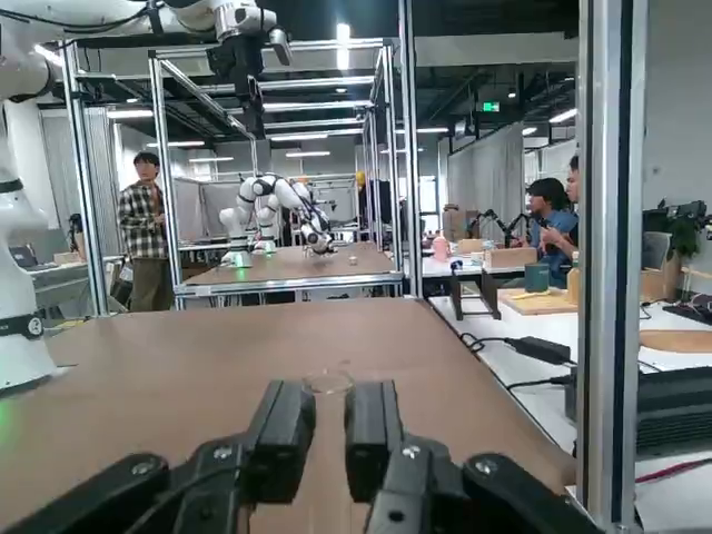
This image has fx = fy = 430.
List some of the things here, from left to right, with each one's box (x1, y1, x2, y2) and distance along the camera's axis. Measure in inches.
1. wooden board: [0, 298, 574, 534]; 34.6 in
2. cardboard box: [53, 253, 83, 265]; 169.2 in
3. wooden board: [186, 243, 395, 285]; 121.1 in
4. pink bottle: [432, 233, 451, 263]; 110.9 in
5. black metal stand: [451, 268, 502, 322]; 54.9 in
6. cardboard box: [457, 239, 484, 255]; 115.6 in
7. green exit sign: [482, 101, 500, 112]; 246.5 in
8. cardboard box: [484, 247, 537, 270]; 90.5 in
9. wooden board: [498, 288, 577, 316]; 54.0 in
10. black power adapter: [504, 336, 575, 365]; 34.8 in
11. green cup: [525, 263, 550, 293]; 59.5 in
12. wooden board: [640, 330, 712, 354]; 37.4 in

